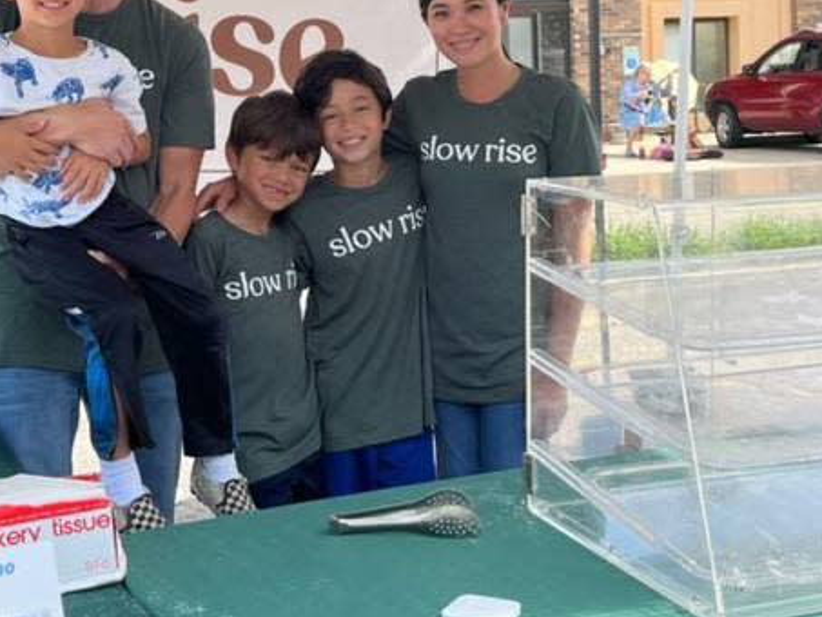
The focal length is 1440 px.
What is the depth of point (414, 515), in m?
1.954
